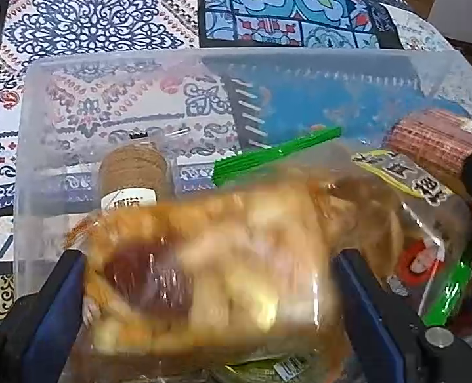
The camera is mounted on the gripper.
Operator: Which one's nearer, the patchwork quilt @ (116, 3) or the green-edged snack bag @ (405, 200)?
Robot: green-edged snack bag
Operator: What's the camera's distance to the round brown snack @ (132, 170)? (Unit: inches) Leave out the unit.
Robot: 6.9
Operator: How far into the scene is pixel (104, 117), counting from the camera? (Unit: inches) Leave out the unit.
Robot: 9.1
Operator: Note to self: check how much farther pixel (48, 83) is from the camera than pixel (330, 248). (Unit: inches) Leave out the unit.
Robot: 1.5
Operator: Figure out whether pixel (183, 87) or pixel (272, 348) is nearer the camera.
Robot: pixel (272, 348)
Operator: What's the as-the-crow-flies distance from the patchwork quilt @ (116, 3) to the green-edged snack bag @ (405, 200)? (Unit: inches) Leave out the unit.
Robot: 11.1
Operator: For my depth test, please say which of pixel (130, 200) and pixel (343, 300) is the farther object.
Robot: pixel (130, 200)
